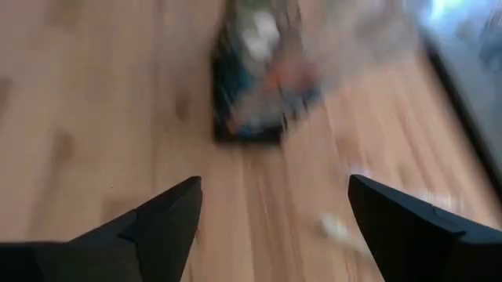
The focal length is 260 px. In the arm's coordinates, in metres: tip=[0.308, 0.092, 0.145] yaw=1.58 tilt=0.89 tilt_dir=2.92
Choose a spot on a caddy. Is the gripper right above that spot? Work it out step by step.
Caddy: pixel (251, 86)
Spot straight below the gripper: (221, 235)
Error right in the picture ≈ 0.003 m
Error up in the picture ≈ 0.109 m
Picture right, in the arm's axes = (cos(yaw), sin(yaw)) = (cos(1.58), sin(1.58)) = (-0.009, 1.000)
Picture up, in the arm's axes = (-sin(yaw), cos(yaw)) = (-1.000, -0.009)
Move = error right × picture right + error up × picture up = 0.003 × (-0.009, 1.000) + 0.109 × (-1.000, -0.009) = (-0.109, 0.002) m
Goal = tip + move = (0.308, 0.092) + (-0.109, 0.002) = (0.199, 0.094) m
Distance to move = √((-0.109)² + 0.002²) = 0.109 m
Lined up (within 0.02 m)? 0.109 ≥ 0.02, so no
